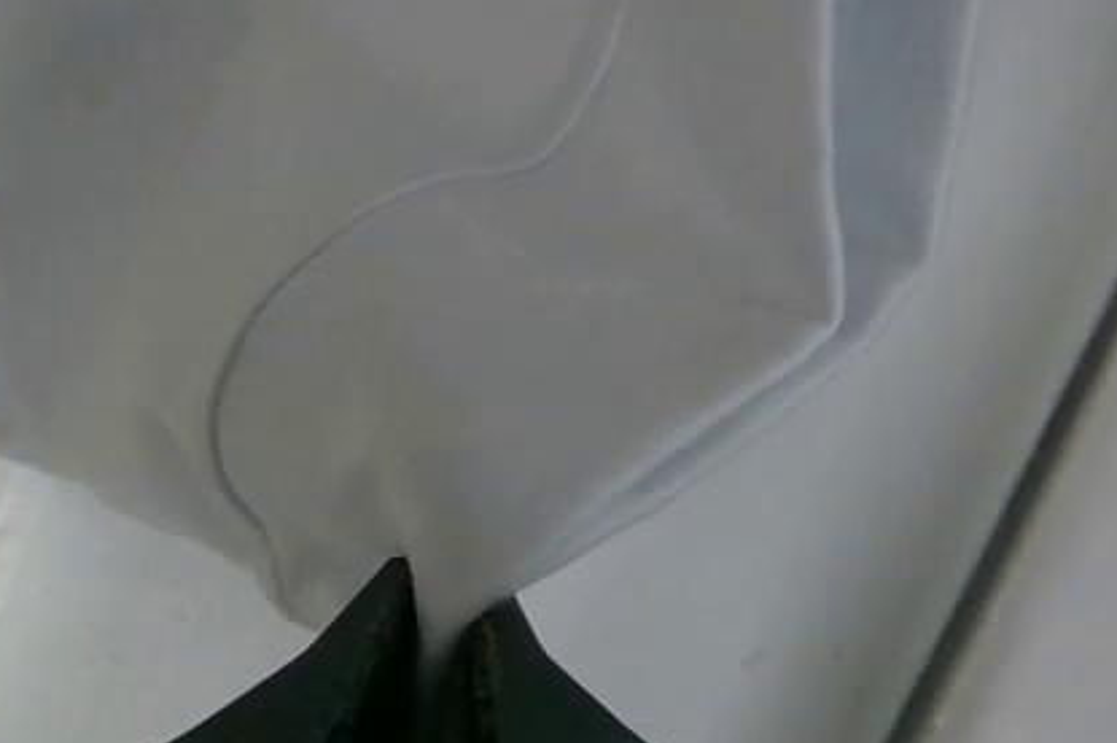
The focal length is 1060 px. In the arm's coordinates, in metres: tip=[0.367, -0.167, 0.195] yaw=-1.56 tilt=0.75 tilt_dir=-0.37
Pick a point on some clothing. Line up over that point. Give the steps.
Clothing: pixel (431, 157)
Going straight down, the gripper lands at: (438, 577)
Gap right in the picture: about 0.048 m
Gap up in the picture: about 0.071 m
Picture right, in the arm's axes = (cos(yaw), sin(yaw)) = (cos(-1.56), sin(-1.56)) = (0.011, -1.000)
Picture up, in the arm's axes = (-sin(yaw), cos(yaw)) = (1.000, 0.011)
Move = gap right * picture right + gap up * picture up = 0.048 * (0.011, -1.000) + 0.071 * (1.000, 0.011) = (0.072, -0.047) m
New position = tip + move = (0.367, -0.167) + (0.072, -0.047) = (0.439, -0.214) m
Length of the move = sqrt(0.072^2 + (-0.047)^2) = 0.086 m
Lined up before moving (within 0.02 m)? 0.086 >= 0.02, so no
